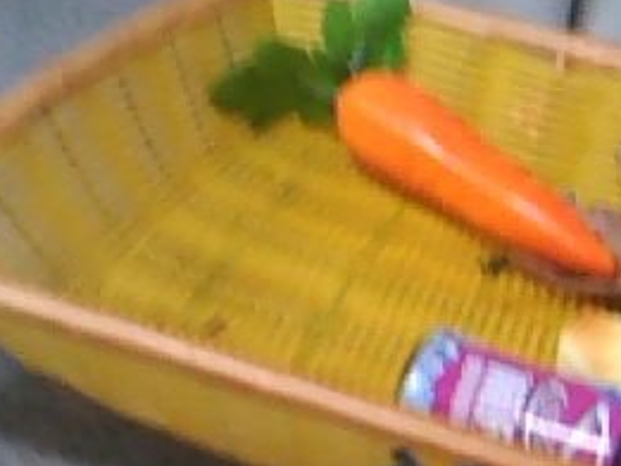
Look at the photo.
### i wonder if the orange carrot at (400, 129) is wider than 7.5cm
Nope.

